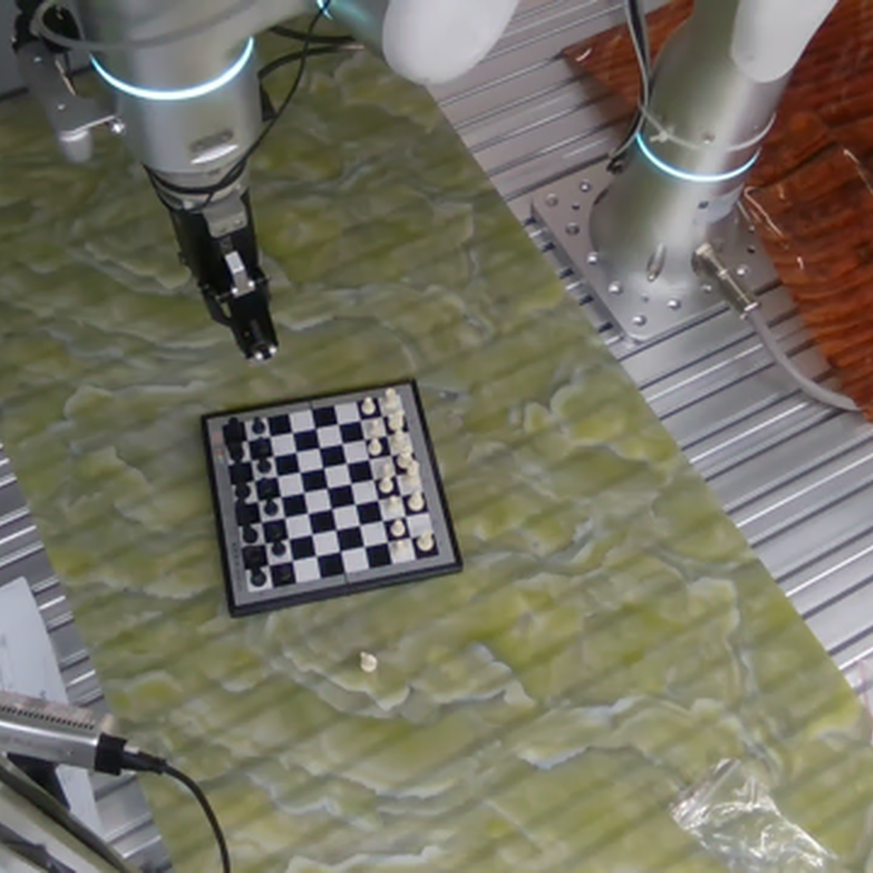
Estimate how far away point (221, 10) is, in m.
0.64
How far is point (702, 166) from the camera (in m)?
1.06
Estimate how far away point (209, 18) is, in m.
0.64
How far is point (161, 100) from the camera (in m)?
0.69
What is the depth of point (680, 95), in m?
1.01
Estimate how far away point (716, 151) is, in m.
1.05
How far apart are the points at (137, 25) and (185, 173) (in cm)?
12.4
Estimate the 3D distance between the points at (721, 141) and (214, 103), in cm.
53.2
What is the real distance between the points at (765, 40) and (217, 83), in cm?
48.0
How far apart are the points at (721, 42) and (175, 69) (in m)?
0.50
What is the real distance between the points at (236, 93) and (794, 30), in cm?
49.2
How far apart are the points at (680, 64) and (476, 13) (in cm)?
42.5
